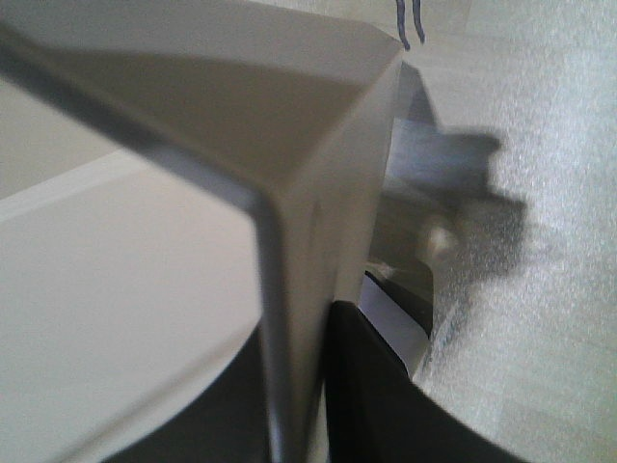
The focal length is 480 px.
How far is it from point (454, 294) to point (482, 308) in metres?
0.040

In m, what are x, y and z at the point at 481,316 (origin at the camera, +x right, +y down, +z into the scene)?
(0.237, 0.139, 0.660)

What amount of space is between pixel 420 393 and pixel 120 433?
0.199 meters

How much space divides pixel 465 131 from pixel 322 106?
59.7cm

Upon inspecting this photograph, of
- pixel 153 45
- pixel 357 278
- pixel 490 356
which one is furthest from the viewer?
pixel 490 356

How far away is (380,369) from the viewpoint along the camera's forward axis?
3.31 inches

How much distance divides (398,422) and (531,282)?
62.7 cm

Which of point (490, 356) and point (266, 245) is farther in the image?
point (490, 356)

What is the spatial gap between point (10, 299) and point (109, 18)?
236 millimetres

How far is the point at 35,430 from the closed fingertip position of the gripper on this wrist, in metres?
0.177

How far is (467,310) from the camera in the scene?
0.666m

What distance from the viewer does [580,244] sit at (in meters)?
0.599

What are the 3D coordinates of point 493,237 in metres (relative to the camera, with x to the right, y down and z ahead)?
(0.247, 0.029, 0.644)

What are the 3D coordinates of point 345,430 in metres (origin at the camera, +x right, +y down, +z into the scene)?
(0.005, 0.029, 0.065)

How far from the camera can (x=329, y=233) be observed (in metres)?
0.096

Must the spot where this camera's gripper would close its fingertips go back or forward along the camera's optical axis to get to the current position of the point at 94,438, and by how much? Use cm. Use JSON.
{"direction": "forward", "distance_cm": 10.2}

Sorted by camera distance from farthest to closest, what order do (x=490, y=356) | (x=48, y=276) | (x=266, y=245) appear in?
(x=490, y=356), (x=48, y=276), (x=266, y=245)

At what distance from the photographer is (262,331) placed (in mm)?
101

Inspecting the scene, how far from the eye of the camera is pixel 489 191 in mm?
642

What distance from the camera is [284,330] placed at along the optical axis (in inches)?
3.86

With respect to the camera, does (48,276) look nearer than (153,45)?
No

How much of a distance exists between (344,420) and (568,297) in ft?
2.093

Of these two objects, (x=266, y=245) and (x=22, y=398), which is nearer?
(x=266, y=245)

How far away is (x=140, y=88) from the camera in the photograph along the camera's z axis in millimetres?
77

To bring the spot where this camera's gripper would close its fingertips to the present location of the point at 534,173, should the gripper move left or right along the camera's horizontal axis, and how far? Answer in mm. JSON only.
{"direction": "right", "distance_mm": 287}

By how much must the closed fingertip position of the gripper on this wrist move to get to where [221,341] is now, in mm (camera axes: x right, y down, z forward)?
(-48, 38, 138)

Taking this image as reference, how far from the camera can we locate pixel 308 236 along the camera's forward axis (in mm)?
77
